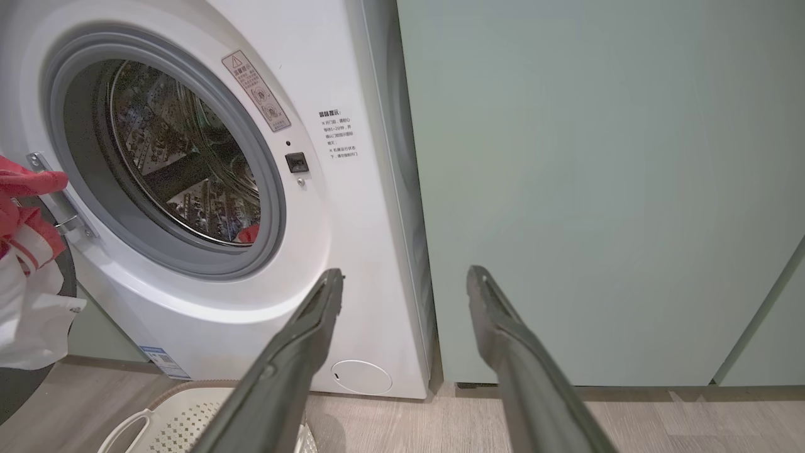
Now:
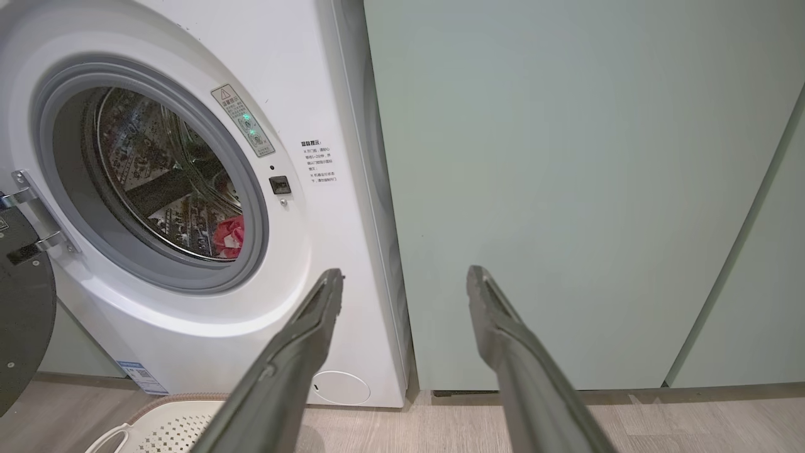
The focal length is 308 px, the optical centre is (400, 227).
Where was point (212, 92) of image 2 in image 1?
[223, 60]
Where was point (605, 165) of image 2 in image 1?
[665, 134]
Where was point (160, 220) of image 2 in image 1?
[178, 205]
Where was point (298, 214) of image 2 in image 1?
[316, 194]
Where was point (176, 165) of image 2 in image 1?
[194, 148]
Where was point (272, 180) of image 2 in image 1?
[288, 157]
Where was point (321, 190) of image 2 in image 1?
[340, 167]
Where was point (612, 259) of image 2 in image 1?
[666, 244]
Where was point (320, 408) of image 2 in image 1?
[341, 396]
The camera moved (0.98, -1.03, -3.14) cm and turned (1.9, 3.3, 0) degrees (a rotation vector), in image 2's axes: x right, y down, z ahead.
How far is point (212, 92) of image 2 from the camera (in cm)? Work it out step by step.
In image 1: (223, 60)
Lens distortion: small
With the camera's turn undone = (223, 60) rotated by (-1.9, -3.3, 0) degrees = (202, 67)
Shift in y = 67 - 92 = -25 px
Pixels from centre = 67 - 227 = -160 px
Depth = (focal length × move down - pixels from centre × move ahead) / shift = (308 × (-1.03) - (-160) × (-3.14)) / (-25) = (-317.24 - 502.4) / (-25) = -819.64 / (-25) = 32.8 cm
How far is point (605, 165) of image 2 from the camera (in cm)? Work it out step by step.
In image 1: (665, 134)
Lens distortion: too large to triangulate
Estimated depth ≈ 31.6 cm
